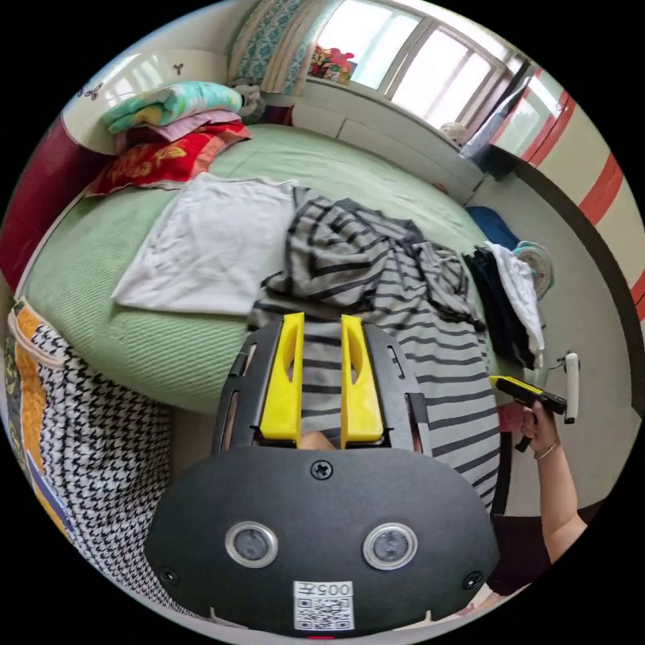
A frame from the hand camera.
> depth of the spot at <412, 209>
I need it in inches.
Estimated at 26.0 in.
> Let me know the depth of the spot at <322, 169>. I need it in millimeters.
587 mm.
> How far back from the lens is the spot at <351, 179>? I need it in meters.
0.608 m from the camera.
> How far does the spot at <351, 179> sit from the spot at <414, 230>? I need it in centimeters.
I'd say 34.1 cm.
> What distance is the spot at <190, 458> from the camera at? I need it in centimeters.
I'd say 49.5 cm.
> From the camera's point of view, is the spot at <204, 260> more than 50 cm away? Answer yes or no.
No.
